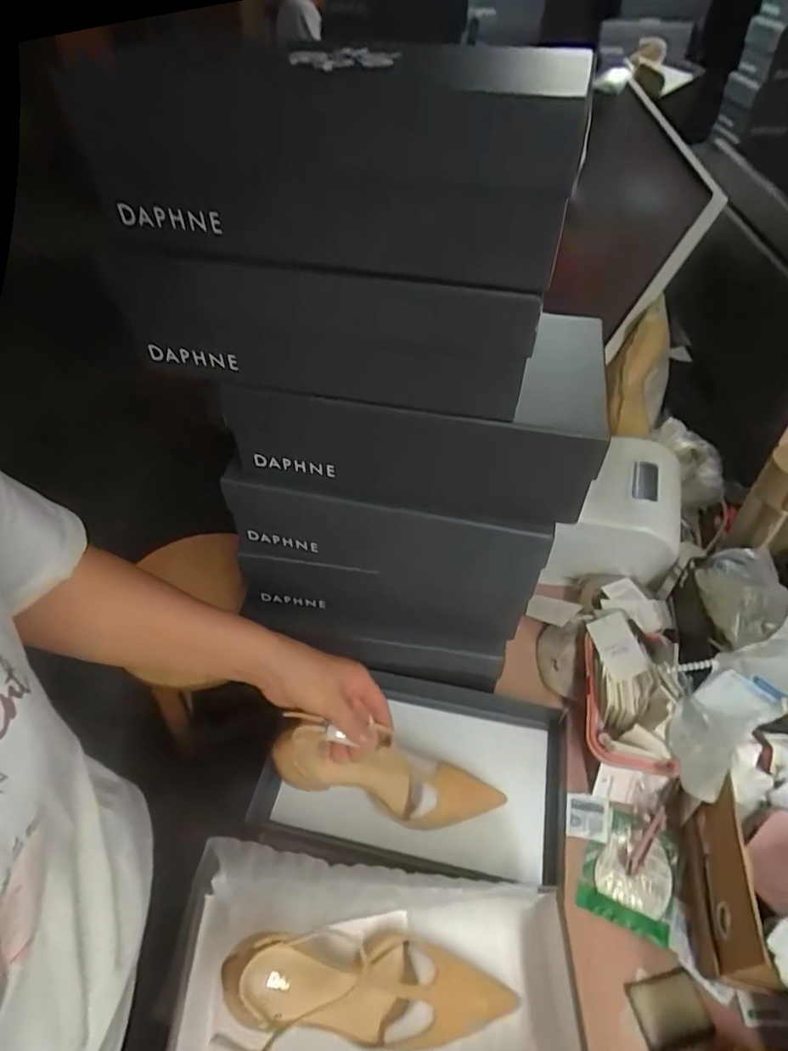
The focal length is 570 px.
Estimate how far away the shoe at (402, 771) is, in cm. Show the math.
Edge pixels: (277, 737), (491, 812)
Physical span parallel to the image plane: about 22.2 cm
Span in pixels = sqrt((491 - 277)^2 + (812 - 737)^2) = 227 px
Distance = focal length * physical span / span in pixels = 570 * 22.2 / 227 = 55.7 cm
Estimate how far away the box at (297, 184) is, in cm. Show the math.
Edge pixels: (65, 108), (586, 137)
Physical span parallel to the image plane: about 34.0 cm
Span in pixels = sqrt((586 - 65)^2 + (137 - 108)^2) = 522 px
Distance = focal length * physical span / span in pixels = 570 * 34.0 / 522 = 37.1 cm
